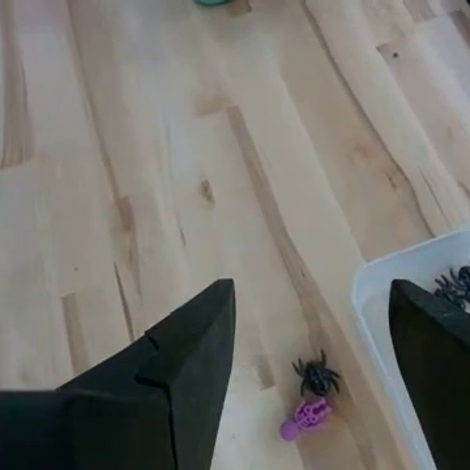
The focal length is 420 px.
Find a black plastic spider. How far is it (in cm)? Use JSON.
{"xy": [317, 376], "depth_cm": 27.5}
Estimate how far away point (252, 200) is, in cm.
32.6
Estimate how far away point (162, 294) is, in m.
0.306
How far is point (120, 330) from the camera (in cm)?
29.9
